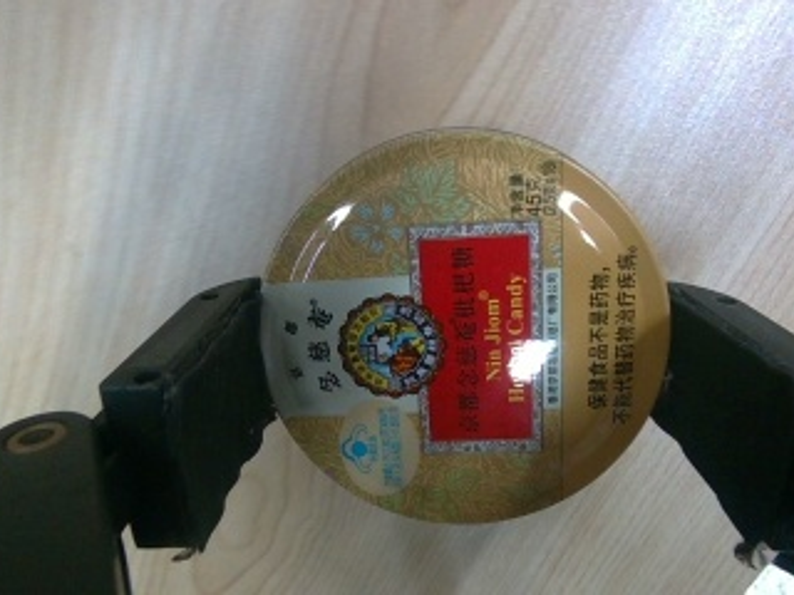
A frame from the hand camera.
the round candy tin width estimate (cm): 6.5
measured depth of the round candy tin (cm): 8.6
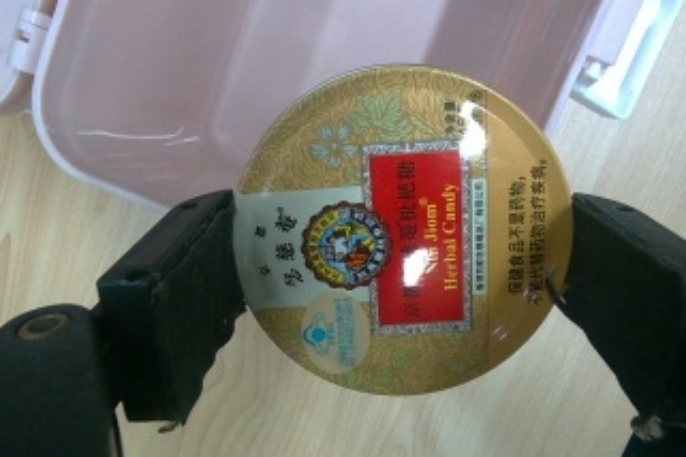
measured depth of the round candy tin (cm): 8.9
